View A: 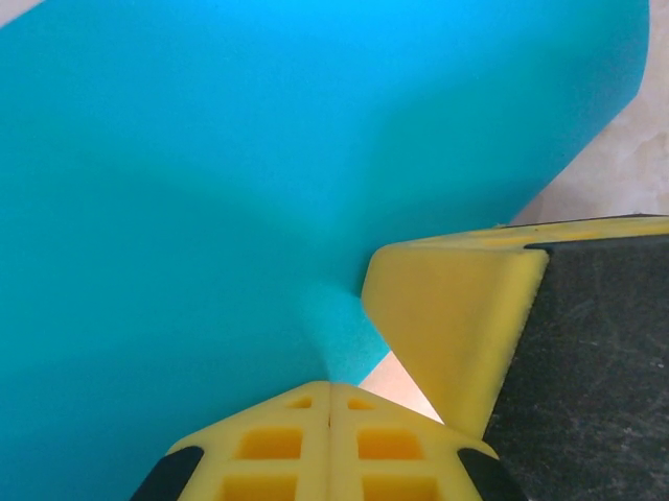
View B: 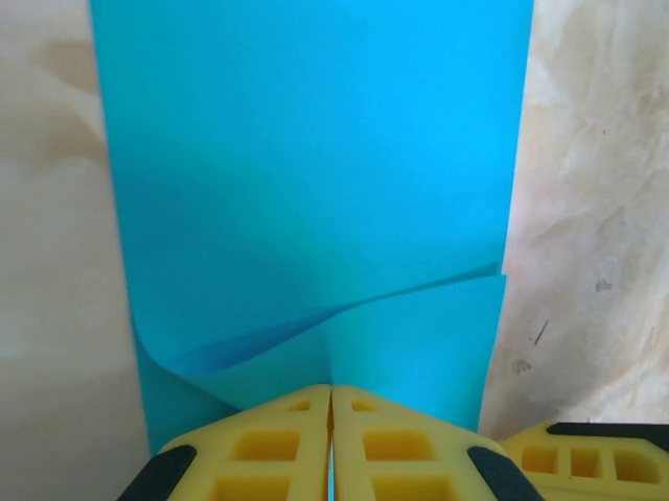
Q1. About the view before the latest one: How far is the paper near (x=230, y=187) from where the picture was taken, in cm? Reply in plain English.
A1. 8.0 cm or so.

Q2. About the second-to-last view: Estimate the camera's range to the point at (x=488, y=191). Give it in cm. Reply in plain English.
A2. Somewhere near 10.9 cm.

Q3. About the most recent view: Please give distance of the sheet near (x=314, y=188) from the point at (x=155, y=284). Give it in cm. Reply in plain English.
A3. ~3.3 cm

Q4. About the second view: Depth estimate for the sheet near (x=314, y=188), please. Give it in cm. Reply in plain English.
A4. 7.9 cm from the camera.

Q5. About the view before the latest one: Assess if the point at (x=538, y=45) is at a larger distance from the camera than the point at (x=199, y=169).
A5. Yes.

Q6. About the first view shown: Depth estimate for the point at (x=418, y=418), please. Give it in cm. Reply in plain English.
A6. Its depth is about 7.4 cm.

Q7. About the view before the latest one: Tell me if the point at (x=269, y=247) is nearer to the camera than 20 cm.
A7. Yes.

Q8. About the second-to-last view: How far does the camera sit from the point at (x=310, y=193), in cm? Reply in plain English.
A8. Around 8.8 cm.

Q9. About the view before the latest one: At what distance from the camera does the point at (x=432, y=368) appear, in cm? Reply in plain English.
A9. Roughly 7.1 cm from the viewpoint.

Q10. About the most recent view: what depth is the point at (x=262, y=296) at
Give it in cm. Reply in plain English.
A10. Somewhere near 7.9 cm.

